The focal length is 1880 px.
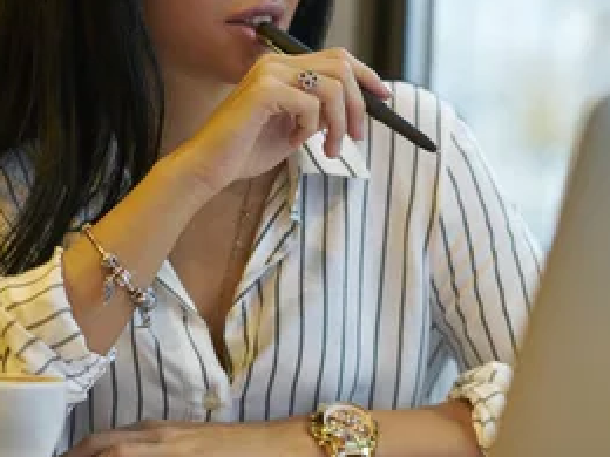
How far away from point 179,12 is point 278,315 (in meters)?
0.29

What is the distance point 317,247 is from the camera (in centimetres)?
164

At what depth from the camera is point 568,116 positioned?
213 cm

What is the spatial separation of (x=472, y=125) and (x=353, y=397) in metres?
0.77

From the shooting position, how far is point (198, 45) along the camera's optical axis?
1678mm

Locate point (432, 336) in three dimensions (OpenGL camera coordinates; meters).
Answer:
(0.12, -0.10, -1.75)

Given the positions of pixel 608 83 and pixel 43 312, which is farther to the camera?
pixel 608 83

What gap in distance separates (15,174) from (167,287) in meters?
0.21

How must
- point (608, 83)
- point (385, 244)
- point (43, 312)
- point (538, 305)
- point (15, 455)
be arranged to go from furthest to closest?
point (608, 83)
point (385, 244)
point (43, 312)
point (15, 455)
point (538, 305)

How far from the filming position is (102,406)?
1580mm

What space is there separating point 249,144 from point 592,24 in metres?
0.73

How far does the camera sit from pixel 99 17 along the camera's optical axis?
1.66 metres

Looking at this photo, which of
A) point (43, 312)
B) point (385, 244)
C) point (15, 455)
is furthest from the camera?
point (385, 244)

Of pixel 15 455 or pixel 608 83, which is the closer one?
pixel 15 455

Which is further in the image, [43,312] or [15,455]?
[43,312]

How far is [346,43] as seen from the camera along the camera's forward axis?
2.50m

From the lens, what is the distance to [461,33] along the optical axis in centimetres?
237

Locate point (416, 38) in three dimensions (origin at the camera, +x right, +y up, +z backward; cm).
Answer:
(15, 25, -246)

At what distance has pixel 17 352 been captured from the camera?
4.58 ft

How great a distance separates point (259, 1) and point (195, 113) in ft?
0.47

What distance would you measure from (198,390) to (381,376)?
18 cm

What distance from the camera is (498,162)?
7.53ft

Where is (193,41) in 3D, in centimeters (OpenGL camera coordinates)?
(-10, 17, -168)
